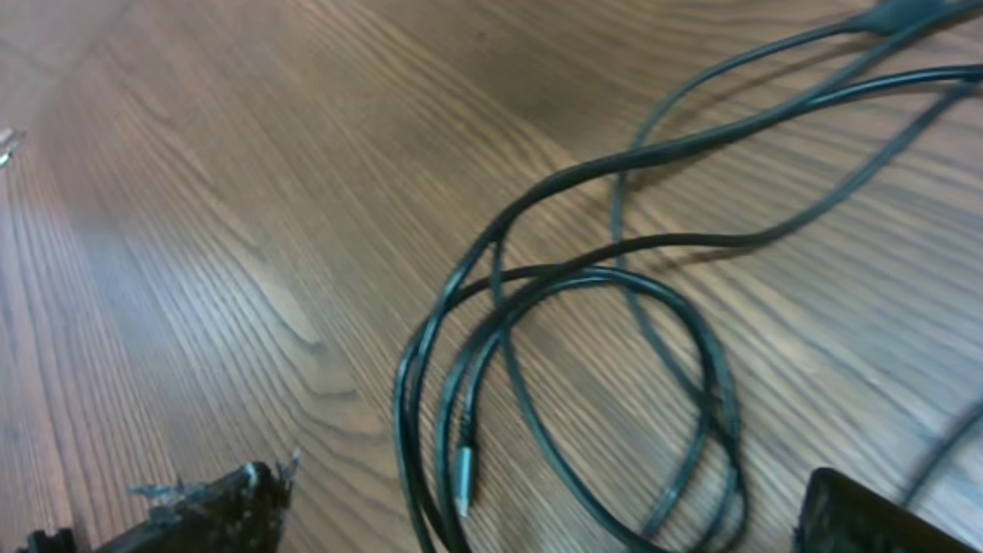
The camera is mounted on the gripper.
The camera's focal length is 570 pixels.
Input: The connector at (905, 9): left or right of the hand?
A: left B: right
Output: B
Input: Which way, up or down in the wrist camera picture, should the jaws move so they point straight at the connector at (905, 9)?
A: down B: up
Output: B
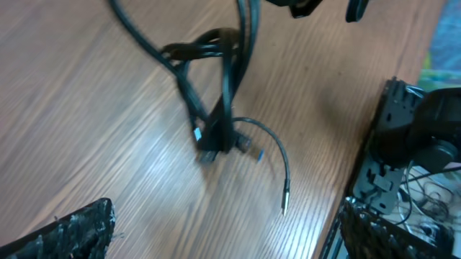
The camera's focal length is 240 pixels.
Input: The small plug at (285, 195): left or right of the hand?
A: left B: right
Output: B
